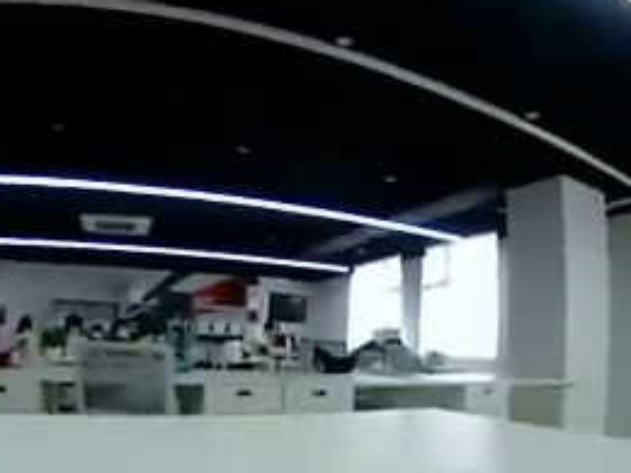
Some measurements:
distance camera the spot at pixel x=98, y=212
The camera is 221.5 inches from the spot at pixel x=98, y=212.
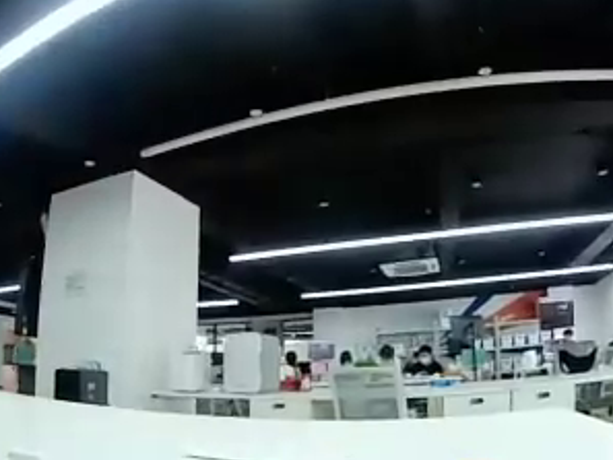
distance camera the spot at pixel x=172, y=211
The camera is 155.3 inches from the spot at pixel x=172, y=211.
